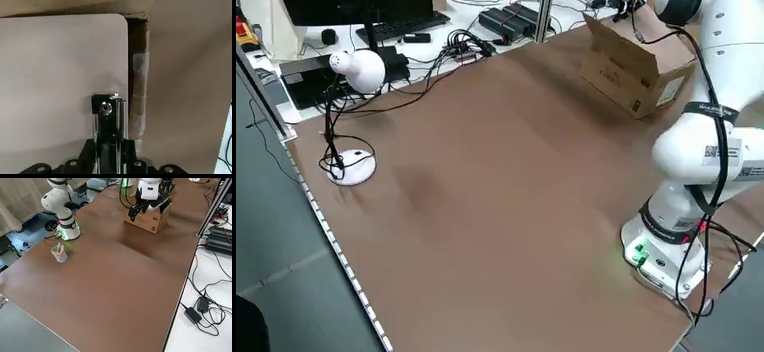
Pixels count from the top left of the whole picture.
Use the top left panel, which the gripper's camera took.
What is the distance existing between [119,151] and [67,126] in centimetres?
5.1

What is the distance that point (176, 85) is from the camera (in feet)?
1.481

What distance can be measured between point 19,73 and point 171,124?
44.3 cm

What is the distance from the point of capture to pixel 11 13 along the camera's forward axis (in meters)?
0.150

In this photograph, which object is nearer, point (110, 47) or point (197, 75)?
point (110, 47)

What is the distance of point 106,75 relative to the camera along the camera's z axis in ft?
0.488

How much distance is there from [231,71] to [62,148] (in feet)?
1.579

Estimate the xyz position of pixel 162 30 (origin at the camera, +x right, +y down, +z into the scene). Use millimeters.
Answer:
(99, -120, 382)

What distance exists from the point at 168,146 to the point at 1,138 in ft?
1.585

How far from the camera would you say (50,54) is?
150mm

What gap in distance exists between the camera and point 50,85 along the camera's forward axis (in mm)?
154

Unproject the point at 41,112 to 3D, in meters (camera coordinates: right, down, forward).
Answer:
(-0.065, 0.022, 0.159)

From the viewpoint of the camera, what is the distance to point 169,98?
466 mm

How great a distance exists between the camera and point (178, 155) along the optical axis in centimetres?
57.6

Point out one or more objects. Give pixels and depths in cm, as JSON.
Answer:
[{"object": "dark metal clip", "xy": [107, 125], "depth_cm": 14.0}]

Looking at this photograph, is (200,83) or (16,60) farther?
(200,83)

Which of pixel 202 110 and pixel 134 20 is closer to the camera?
pixel 134 20

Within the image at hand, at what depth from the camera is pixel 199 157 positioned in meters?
0.607
